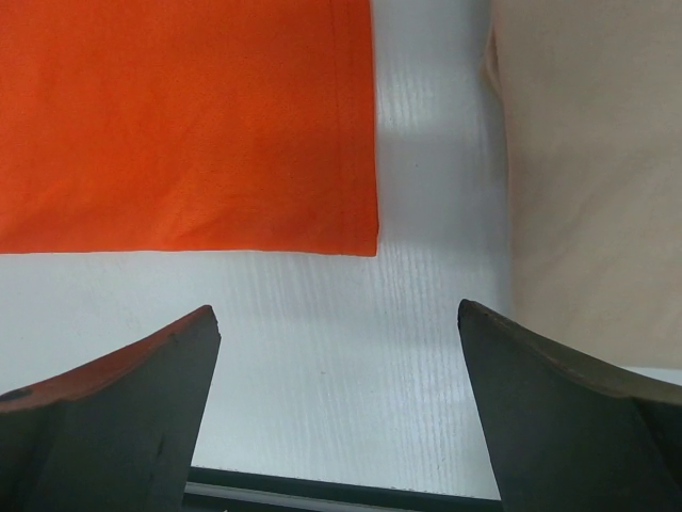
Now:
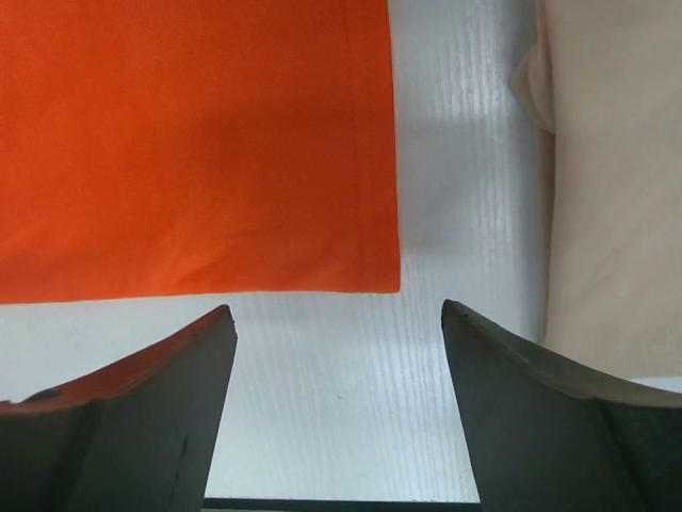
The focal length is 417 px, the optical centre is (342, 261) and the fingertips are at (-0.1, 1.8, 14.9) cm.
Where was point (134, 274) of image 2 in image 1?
[141, 228]
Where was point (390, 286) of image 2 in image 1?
[368, 249]
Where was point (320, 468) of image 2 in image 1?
[303, 446]
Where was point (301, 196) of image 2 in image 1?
[289, 165]
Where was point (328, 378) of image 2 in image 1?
[313, 352]
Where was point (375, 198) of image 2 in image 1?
[356, 170]
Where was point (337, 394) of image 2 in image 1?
[320, 369]
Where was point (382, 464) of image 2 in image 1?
[361, 446]
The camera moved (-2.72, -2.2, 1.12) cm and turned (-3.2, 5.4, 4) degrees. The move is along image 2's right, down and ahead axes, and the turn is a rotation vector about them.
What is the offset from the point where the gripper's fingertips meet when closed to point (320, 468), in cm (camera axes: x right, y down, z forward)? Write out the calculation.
Same point in image 1: (303, 446)
Lens distortion: small
Without the rotation = (303, 446) rotated by (3.2, -5.4, -4) degrees = (276, 424)
Disparity in x = 276 - 320 = -44 px
Pixels from centre = 276 - 342 = -66 px
Depth = (focal length × move right - pixels from centre × move ahead) / disparity = (417 × (-2.72) - (-66) × 1.12) / (-44) = (-1134.24 - (-73.92)) / (-44) = -1060.32 / (-44) = 24.1 cm
Right of the camera = (x - centre x) × depth / focal length = (320 - 342) × 24.1 / 417 = -1.3 cm
Down from the camera = (y - centre y) × depth / focal length = (468 - 261) × 24.1 / 417 = 12.0 cm
From the fingertips = (right, down, depth) - fingertips = (-1.3, 12.0, 24.1) - (-0.1, 1.8, 14.9) = (-1.2, 10.2, 9.2) cm
Between the fingers? no
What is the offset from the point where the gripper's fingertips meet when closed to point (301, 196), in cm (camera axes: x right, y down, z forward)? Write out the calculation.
Same point in image 1: (289, 165)
Lens distortion: small
Without the rotation = (289, 165) rotated by (3.2, -5.4, -4) degrees = (240, 144)
Disparity in x = 240 - 301 = -61 px
Pixels from centre = 240 - 342 = -102 px
Depth = (focal length × move right - pixels from centre × move ahead) / disparity = (417 × (-2.72) - (-102) × 1.12) / (-61) = (-1134.24 - (-114.24)) / (-61) = -1020 / (-61) = 16.7 cm
Right of the camera = (x - centre x) × depth / focal length = (301 - 342) × 16.7 / 417 = -1.6 cm
Down from the camera = (y - centre y) × depth / focal length = (196 - 261) × 16.7 / 417 = -2.6 cm
From the fingertips = (right, down, depth) - fingertips = (-1.6, -2.6, 16.7) - (-0.1, 1.8, 14.9) = (-1.5, -4.4, 1.8) cm
Between the fingers? no
